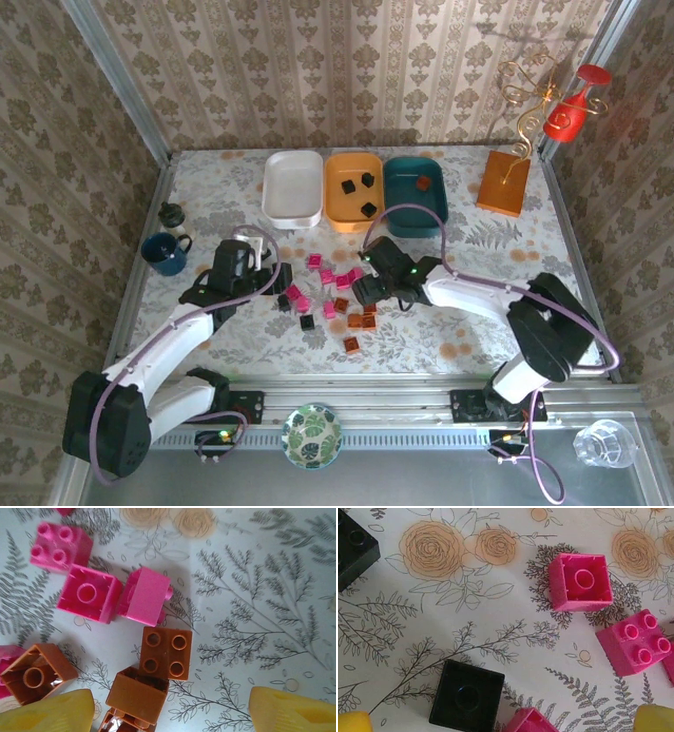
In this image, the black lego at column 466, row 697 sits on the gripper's left.
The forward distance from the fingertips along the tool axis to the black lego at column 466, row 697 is 62mm.
